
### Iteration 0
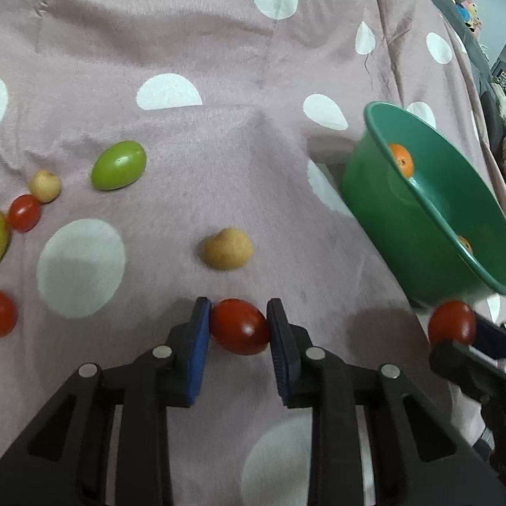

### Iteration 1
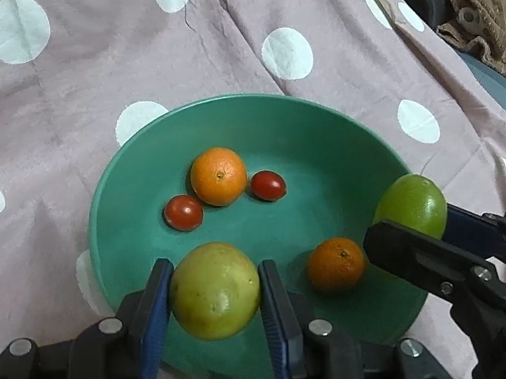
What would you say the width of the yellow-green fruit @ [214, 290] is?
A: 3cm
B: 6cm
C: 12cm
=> A
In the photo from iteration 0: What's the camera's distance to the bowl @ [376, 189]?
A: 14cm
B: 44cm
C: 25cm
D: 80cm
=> A
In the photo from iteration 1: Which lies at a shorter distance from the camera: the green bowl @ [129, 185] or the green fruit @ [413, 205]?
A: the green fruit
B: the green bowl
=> A
